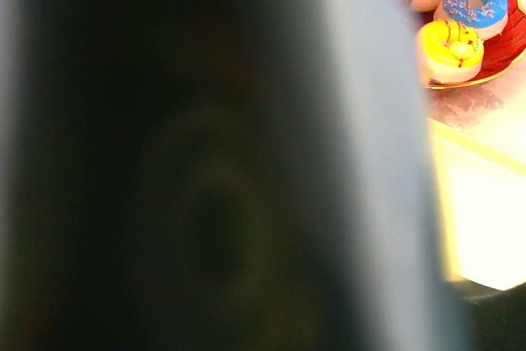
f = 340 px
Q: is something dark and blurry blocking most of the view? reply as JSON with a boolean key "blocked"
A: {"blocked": true}
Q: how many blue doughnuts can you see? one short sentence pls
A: There is one blue doughnut, partly cut off at the top edge.
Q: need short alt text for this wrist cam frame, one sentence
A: A large dark blurry shape fills most of the frame, with colourful doughnuts on a red dish in the top right corner.
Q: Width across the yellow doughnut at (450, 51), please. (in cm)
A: 5.6 centimeters
